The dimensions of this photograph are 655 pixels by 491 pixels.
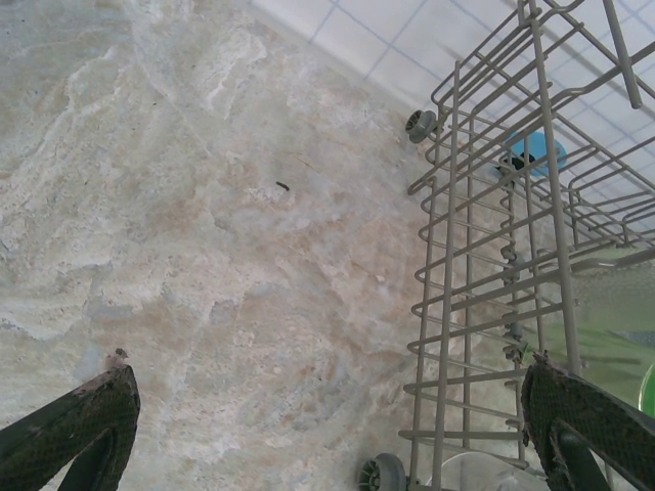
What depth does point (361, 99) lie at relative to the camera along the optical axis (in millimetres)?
426

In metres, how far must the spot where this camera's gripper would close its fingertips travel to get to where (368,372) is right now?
0.22

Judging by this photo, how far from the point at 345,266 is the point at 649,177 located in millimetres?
437

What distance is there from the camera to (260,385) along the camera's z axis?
0.26 m

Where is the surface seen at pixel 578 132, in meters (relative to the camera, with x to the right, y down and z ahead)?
(0.280, -0.128, 0.440)

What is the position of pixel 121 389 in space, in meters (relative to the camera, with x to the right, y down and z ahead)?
(-0.045, 0.031, 0.087)

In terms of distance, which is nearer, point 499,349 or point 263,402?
point 263,402

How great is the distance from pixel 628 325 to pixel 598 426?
0.33 meters

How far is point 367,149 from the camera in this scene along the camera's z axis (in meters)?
0.40

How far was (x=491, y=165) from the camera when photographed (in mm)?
484

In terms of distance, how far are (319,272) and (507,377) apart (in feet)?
0.61

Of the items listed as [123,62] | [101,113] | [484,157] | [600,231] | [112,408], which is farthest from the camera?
[600,231]

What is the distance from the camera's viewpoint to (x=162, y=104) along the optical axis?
1.008ft

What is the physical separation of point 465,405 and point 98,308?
0.29 metres

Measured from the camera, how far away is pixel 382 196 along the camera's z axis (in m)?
0.39

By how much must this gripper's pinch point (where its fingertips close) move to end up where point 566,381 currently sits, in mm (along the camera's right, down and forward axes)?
(47, -6, -16)

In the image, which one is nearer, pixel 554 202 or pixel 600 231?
pixel 554 202

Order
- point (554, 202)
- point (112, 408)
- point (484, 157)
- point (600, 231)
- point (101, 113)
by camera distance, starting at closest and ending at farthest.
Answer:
1. point (112, 408)
2. point (554, 202)
3. point (101, 113)
4. point (484, 157)
5. point (600, 231)

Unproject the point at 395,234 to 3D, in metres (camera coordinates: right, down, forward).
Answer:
(0.064, -0.012, 0.374)

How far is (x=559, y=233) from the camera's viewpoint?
20.3 centimetres

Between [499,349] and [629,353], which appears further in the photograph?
[499,349]

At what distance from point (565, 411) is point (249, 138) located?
305 mm

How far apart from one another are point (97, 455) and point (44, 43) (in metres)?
0.31

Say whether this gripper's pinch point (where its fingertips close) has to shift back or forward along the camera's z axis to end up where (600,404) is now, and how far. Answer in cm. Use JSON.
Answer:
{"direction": "back", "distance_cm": 2.5}

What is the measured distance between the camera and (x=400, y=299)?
347 mm

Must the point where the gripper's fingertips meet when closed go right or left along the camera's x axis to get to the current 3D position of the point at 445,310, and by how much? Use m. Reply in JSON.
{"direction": "right", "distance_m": 0.075}

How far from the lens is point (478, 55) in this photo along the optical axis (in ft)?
1.35
